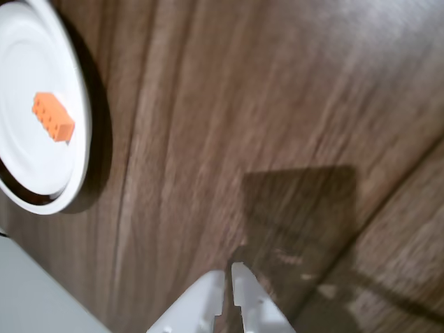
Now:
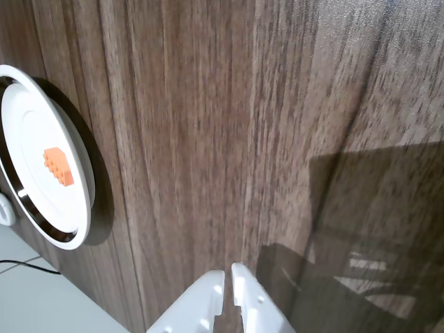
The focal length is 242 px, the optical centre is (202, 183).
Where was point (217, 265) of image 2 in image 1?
[225, 259]
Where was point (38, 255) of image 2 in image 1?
out of view
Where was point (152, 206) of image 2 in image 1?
[162, 184]
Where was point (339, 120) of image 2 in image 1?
[419, 144]
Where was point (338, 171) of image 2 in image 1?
[399, 192]
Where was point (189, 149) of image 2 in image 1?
[232, 134]
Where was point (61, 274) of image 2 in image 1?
[9, 237]
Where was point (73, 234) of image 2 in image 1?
[51, 197]
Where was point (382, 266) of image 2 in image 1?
[407, 287]
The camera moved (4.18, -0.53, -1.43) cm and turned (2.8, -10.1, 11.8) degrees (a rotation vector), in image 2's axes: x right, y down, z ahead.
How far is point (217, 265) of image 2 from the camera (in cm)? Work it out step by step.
In image 1: (225, 259)
Lens distortion: small
Without the rotation = (225, 259) rotated by (-2.8, 10.1, -11.8) degrees = (287, 264)
Shift in x = 287 - 217 = 70 px
Pixels from centre = 287 - 202 = 85 px
Depth = (focal length · move right - pixels from centre · move ahead) / shift = (242 · 4.18 - 85 · (-1.43)) / 70 = (1011.56 - (-121.55)) / 70 = 1133.11 / 70 = 16.2 cm
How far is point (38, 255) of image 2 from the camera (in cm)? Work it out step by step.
In image 1: out of view, so can't triangulate
Depth ≈ 45.9 cm
